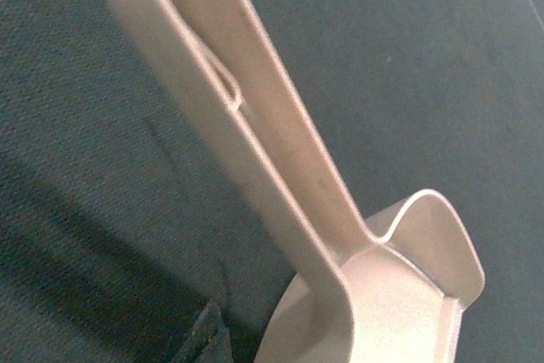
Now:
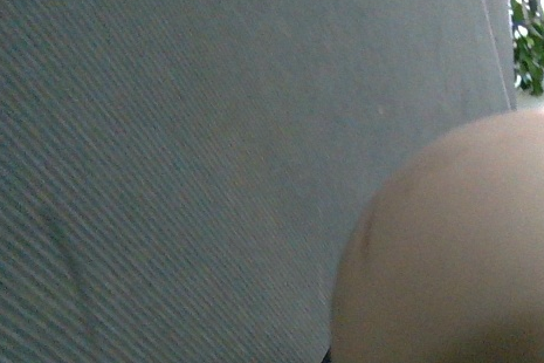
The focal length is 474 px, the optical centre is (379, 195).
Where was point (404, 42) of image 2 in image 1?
[408, 2]
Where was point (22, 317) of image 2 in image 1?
[140, 172]
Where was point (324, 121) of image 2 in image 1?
[332, 67]
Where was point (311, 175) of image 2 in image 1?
[325, 105]
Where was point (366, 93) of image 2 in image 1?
[372, 45]
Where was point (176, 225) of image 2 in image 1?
hidden
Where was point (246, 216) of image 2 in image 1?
hidden
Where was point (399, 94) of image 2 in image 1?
[408, 45]
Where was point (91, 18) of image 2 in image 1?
hidden
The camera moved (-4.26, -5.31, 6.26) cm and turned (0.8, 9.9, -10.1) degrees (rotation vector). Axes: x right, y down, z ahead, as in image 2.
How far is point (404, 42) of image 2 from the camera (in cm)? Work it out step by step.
Same point in image 1: (408, 2)
Lens distortion: small
Corrected for the turn = (408, 2) rotated by (-0.8, -9.9, 10.1) degrees = (359, 11)
Disparity in x = 359 - 404 = -45 px
Pixels from centre = 359 - 379 = -20 px
Depth = (focal length * move right - pixels from centre * move ahead) / disparity = (474 * (-4.26) - (-20) * 6.26) / (-45) = (-2019.24 - (-125.2)) / (-45) = -1894.04 / (-45) = 42.1 cm
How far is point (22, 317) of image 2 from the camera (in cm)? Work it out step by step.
Same point in image 1: (140, 172)
Lens distortion: small
Corrected for the turn = (140, 172) rotated by (-0.8, -9.9, 10.1) degrees = (36, 123)
Disparity in y = 123 - 317 = -194 px
Pixels from centre = 123 - 195 = -72 px
Depth = (focal length * move down - pixels from centre * move ahead) / disparity = (474 * (-5.31) - (-72) * 6.26) / (-194) = (-2516.94 - (-450.72)) / (-194) = -2066.22 / (-194) = 10.7 cm
